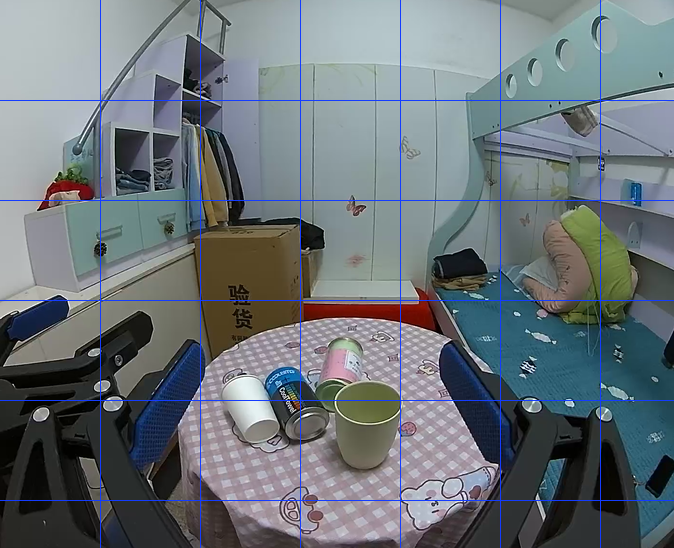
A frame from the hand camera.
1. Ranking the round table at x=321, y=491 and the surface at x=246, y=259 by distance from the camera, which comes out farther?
the surface at x=246, y=259
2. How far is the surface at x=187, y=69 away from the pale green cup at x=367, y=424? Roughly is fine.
roughly 1847 mm
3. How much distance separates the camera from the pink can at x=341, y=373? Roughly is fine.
roughly 434 mm
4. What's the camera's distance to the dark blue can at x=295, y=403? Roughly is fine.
roughly 370 mm
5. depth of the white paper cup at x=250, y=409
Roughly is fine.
roughly 364 mm
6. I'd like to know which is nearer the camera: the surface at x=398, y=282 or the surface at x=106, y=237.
the surface at x=106, y=237
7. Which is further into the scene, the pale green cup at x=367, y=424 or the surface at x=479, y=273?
the surface at x=479, y=273
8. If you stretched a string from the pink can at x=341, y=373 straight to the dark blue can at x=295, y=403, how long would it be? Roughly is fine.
roughly 91 mm
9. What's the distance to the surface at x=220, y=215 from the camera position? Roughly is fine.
roughly 1451 mm
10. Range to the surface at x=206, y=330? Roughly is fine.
roughly 1390 mm
